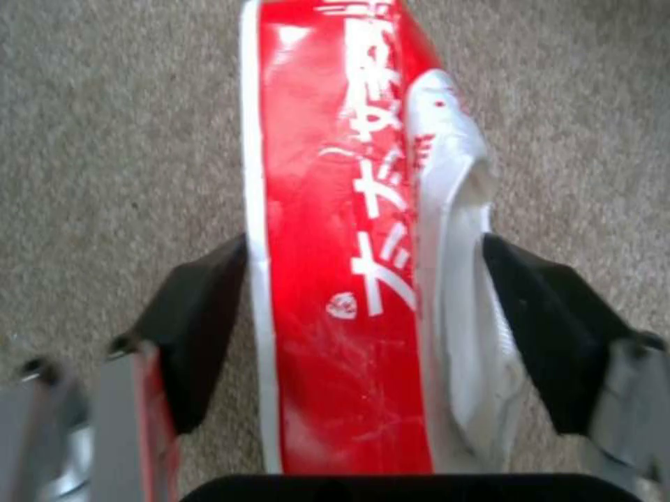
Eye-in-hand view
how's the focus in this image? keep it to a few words soft and a bit blurry
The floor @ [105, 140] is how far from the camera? 15.7 cm
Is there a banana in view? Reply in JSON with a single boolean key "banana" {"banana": false}
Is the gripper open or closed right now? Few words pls open, jaws apart
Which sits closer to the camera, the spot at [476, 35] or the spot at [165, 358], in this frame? the spot at [165, 358]
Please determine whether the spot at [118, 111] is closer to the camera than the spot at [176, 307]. nope
